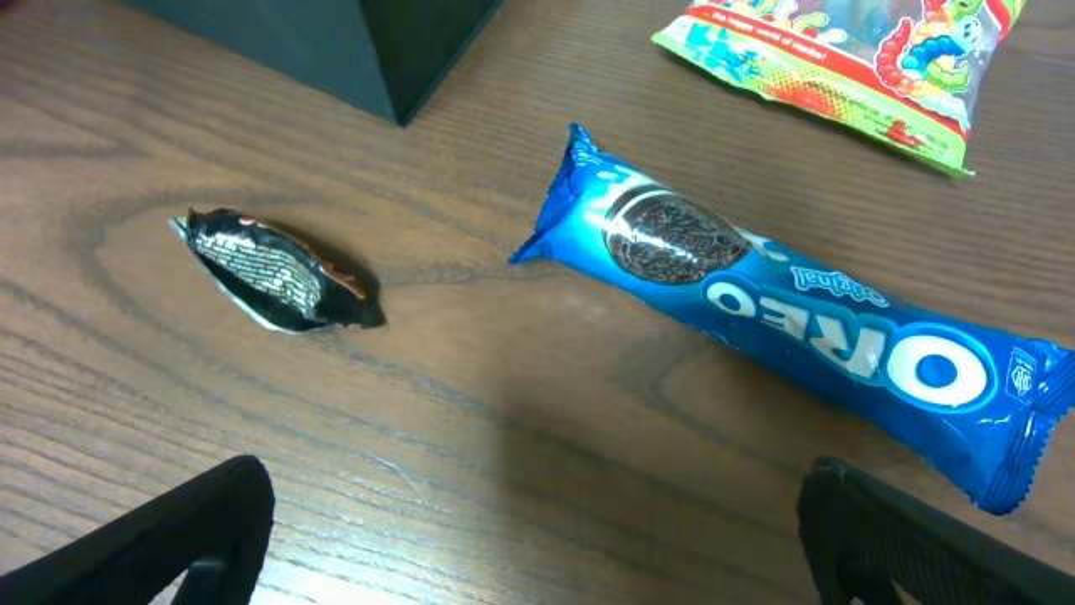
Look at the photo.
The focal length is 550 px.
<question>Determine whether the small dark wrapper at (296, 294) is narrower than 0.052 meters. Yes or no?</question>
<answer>yes</answer>
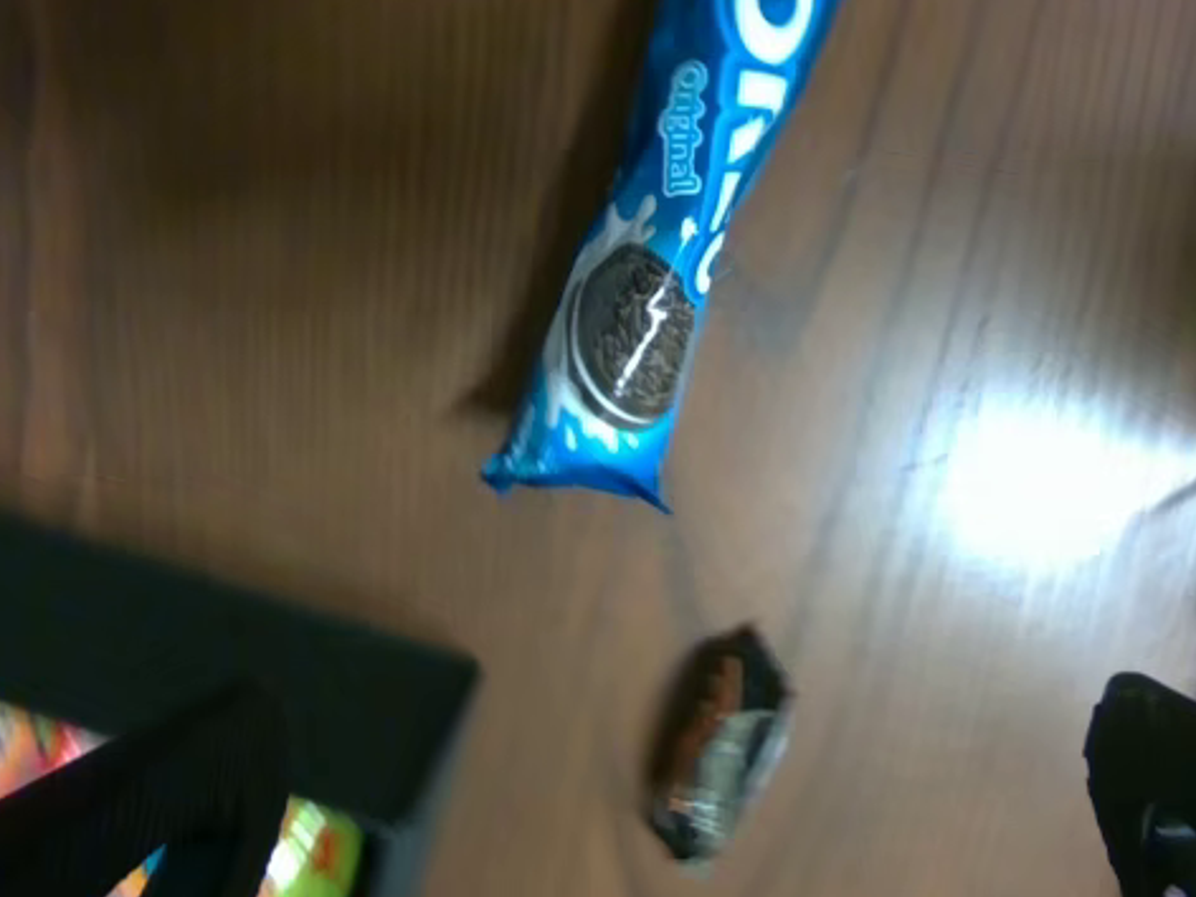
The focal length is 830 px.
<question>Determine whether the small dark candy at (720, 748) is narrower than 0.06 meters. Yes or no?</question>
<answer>yes</answer>
